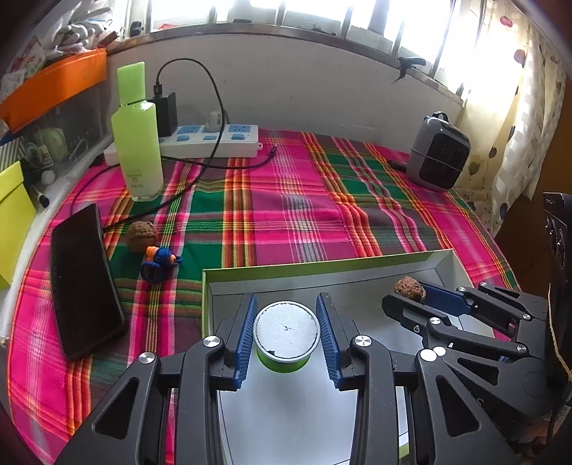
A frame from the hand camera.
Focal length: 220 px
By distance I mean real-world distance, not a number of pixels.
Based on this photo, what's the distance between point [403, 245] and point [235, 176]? The distance is about 21.8 cm.
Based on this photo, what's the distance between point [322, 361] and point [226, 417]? The distance is about 7.7 cm.
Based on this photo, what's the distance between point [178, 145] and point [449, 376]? The distance is about 34.6 cm.
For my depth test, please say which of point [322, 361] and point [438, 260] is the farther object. Point [438, 260].
